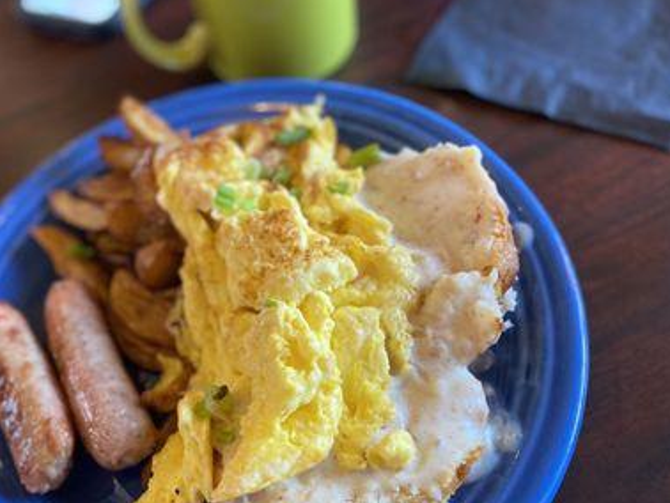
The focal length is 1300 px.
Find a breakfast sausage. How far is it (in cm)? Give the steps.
Location: (96, 379)
Opposite edges: (57, 282), (130, 464)
Apparent size = sqrt((130 - 57)^2 + (464 - 282)^2) = 196 px
Real size: about 7.9 cm
Distance = focal length * real size / apparent size = 1300 * 7.9 / 196 = 52.4 cm
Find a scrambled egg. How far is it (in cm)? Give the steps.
Location: (277, 316)
Opposite edges: (259, 489), (295, 110)
Apparent size = sqrt((295 - 259)^2 + (489 - 110)^2) = 381 px
Real size: about 14.5 cm
Distance = focal length * real size / apparent size = 1300 * 14.5 / 381 = 49.5 cm
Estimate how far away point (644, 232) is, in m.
0.538
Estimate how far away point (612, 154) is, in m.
0.564
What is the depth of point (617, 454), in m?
0.485
